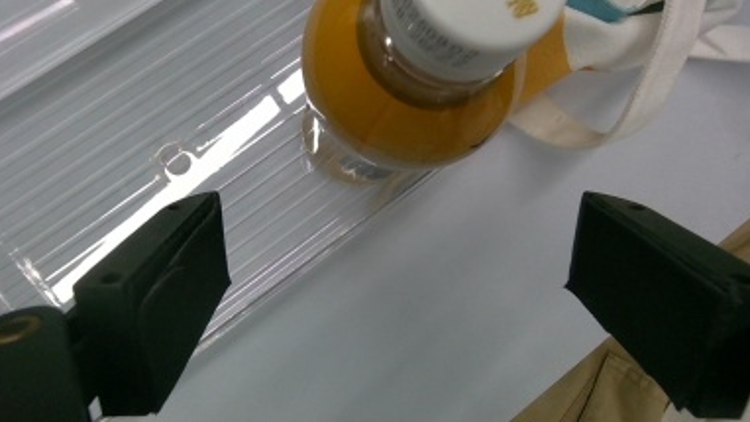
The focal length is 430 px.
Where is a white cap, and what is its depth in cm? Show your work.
Position in the image: (472, 2)
Edges: (383, 16), (556, 16)
Apparent span = 556 - 383 = 173 px
Physical span ≈ 3.0 cm
Distance = focal length × physical span / apparent span = 430 × 3.0 / 173 = 7.5 cm
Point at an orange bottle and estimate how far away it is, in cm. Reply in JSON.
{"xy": [427, 16], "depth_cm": 6.8}
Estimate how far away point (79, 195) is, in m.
0.216
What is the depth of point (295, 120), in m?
0.232
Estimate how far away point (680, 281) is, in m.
0.067
